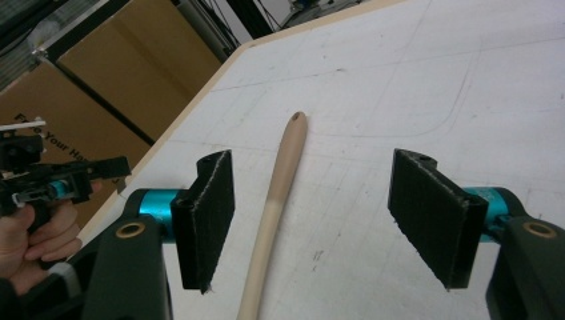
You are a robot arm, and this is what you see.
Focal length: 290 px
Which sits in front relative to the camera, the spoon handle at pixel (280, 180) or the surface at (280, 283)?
The surface at (280, 283)
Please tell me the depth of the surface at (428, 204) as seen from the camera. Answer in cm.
7.9 cm
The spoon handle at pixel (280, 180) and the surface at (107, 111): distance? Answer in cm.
184.2 cm
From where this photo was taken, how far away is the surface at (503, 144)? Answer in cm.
18.1 cm
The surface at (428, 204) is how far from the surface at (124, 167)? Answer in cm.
34.2 cm
